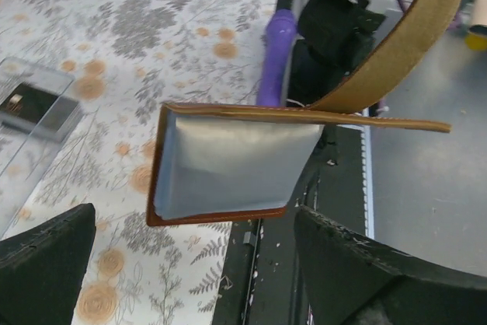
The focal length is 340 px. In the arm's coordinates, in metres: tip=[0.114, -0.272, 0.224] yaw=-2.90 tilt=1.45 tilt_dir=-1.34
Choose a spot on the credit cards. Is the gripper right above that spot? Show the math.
Credit cards: at (36, 109)
Spot straight below the gripper: (179, 307)
Offset right in the image ~ -0.184 m
Offset up in the image ~ 0.223 m
Image right, in the arm's axes = (cos(yaw), sin(yaw)) = (cos(-2.90), sin(-2.90)) = (-0.971, -0.239)
Image up, in the arm's axes = (-sin(yaw), cos(yaw)) = (0.239, -0.971)
Move = offset right * image right + offset up * image up = -0.184 * (-0.971, -0.239) + 0.223 * (0.239, -0.971) = (0.232, -0.173) m
New position = tip + move = (0.114, -0.272) + (0.232, -0.173) = (0.346, -0.445) m
Length of the move = sqrt(0.232**2 + (-0.173)**2) = 0.289 m
Lined up (within 0.02 m)? 0.289 >= 0.02, so no
